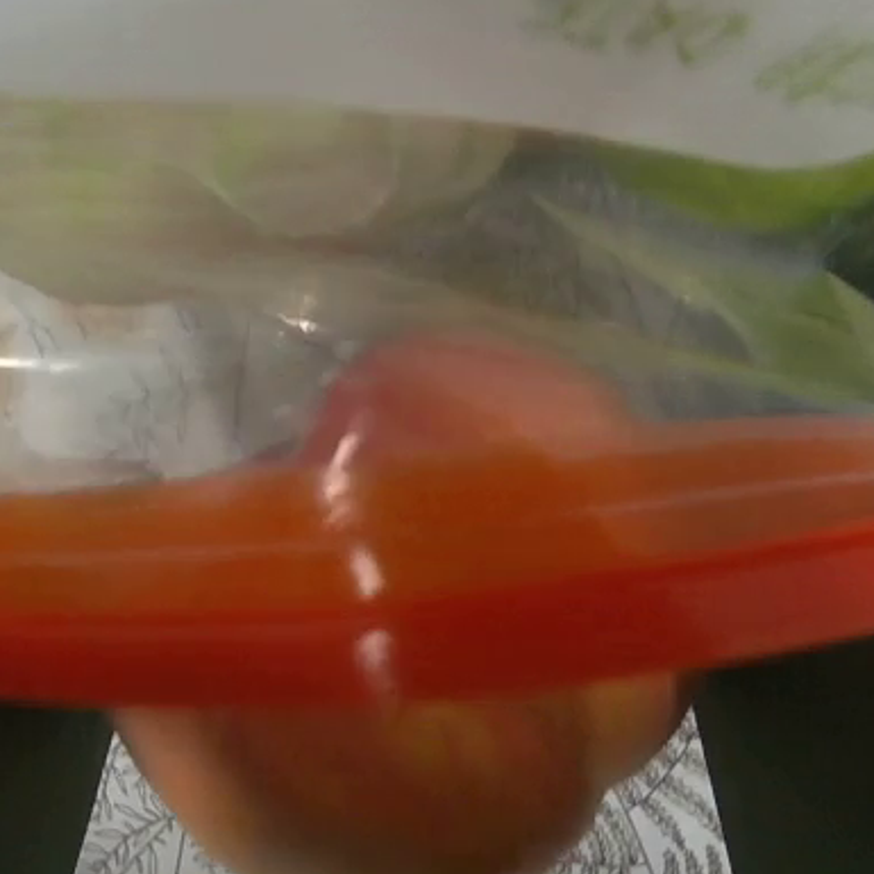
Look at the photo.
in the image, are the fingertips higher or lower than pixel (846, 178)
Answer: Lower
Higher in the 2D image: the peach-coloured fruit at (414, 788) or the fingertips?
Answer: The fingertips
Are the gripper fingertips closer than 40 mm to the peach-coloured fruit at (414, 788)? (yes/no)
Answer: No
